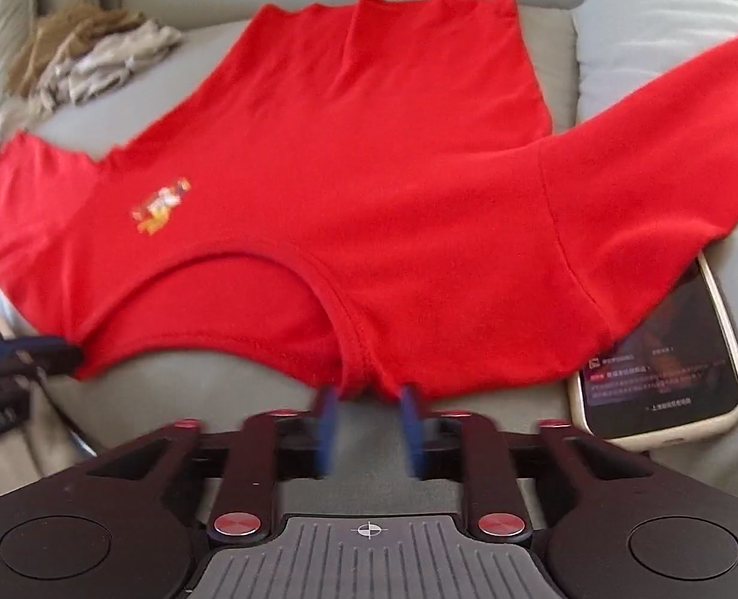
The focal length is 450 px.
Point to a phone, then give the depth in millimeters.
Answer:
(665, 359), 166 millimeters

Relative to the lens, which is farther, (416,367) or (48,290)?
(48,290)

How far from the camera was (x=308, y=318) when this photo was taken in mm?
212

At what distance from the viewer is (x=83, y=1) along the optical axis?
61.0 centimetres

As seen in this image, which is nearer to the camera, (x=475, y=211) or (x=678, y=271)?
(x=678, y=271)

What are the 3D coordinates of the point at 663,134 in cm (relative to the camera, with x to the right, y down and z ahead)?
(17.8, -10.0, 21.6)

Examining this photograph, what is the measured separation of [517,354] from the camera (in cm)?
18.9

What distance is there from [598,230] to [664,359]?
0.074 m

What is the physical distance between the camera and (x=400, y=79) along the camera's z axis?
370 mm

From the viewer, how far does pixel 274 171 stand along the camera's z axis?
302 mm

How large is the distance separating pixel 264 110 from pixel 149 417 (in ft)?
0.952

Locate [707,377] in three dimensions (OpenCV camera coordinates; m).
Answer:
(0.145, 0.034, 0.151)

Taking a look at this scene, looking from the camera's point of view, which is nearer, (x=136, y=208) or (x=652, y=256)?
(x=652, y=256)

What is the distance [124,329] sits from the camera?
0.227 meters

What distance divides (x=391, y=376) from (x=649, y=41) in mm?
356

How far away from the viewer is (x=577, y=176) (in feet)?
0.744

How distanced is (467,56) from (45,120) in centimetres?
63.1

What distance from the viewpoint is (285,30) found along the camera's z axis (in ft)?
1.621
